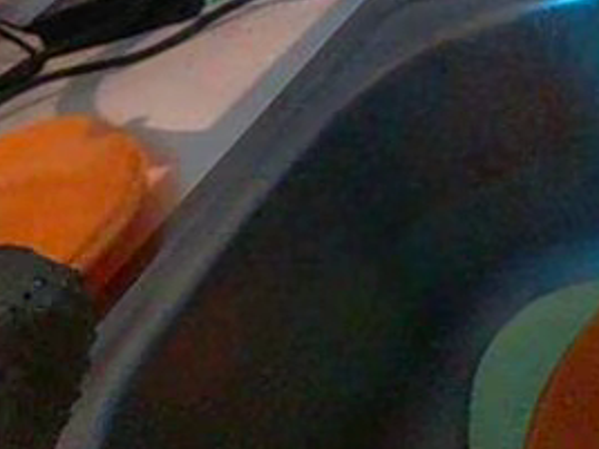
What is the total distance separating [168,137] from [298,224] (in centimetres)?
10.8

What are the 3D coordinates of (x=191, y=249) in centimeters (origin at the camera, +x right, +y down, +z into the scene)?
(-4.3, 1.0, 35.7)

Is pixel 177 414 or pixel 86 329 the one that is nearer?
pixel 86 329

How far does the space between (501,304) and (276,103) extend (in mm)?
162

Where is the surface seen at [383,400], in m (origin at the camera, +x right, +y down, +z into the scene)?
(0.040, 0.085, 0.430)

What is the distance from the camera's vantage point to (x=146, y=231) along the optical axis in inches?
14.84

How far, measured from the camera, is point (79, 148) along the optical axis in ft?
1.446

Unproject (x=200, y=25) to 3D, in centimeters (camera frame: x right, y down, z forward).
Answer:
(-6.4, -12.8, 57.7)

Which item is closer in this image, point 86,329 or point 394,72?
point 86,329

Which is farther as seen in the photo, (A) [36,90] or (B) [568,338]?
(A) [36,90]

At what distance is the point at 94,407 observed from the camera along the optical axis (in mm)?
295

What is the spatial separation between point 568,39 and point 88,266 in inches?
9.87

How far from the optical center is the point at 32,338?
0.086 m

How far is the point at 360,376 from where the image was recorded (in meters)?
0.421

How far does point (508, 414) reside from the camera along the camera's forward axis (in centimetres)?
43.0

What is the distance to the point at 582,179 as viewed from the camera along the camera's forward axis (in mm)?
460

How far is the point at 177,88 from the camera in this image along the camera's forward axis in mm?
515

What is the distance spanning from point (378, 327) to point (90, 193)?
0.492ft

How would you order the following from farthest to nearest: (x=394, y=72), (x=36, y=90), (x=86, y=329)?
(x=36, y=90) → (x=394, y=72) → (x=86, y=329)

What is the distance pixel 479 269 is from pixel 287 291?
5.39 inches

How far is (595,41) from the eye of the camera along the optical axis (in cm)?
42.4

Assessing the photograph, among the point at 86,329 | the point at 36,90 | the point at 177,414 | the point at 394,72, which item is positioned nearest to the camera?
the point at 86,329

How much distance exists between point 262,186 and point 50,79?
0.946 feet
